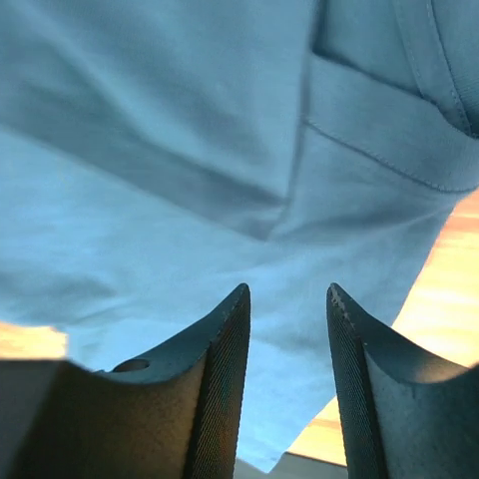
Left or right of the claw is the cloth near (x=178, y=152)?
Answer:
Left
What's the camera depth reading for the cloth near (x=178, y=152)?
Answer:
Roughly 16.9 cm
